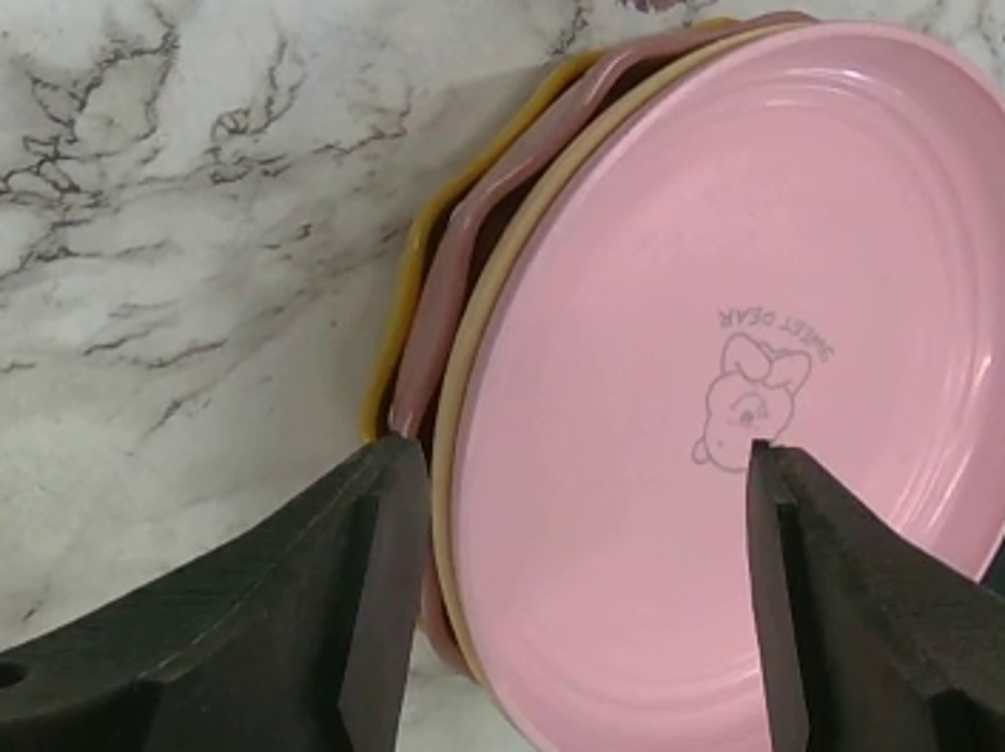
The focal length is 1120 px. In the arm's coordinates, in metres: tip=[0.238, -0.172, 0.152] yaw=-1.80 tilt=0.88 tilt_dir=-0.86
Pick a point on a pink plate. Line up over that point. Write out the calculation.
Pink plate: pixel (807, 252)
Spot straight below the gripper: (265, 313)
Offset right in the picture ≈ 0.125 m
Offset up in the picture ≈ 0.009 m
Picture right, in the arm's axes = (cos(yaw), sin(yaw)) = (cos(-1.80), sin(-1.80)) = (-0.227, -0.974)
Picture up, in the arm's axes = (-sin(yaw), cos(yaw)) = (0.974, -0.227)
Move = offset right × picture right + offset up × picture up = 0.125 × (-0.227, -0.974) + 0.009 × (0.974, -0.227) = (-0.020, -0.124) m
Target = tip + move = (0.238, -0.172) + (-0.020, -0.124) = (0.218, -0.296) m
Distance to move = √((-0.020)² + (-0.124)²) = 0.126 m
Lined up before the move (within 0.02 m)? 0.126 ≥ 0.02, so no
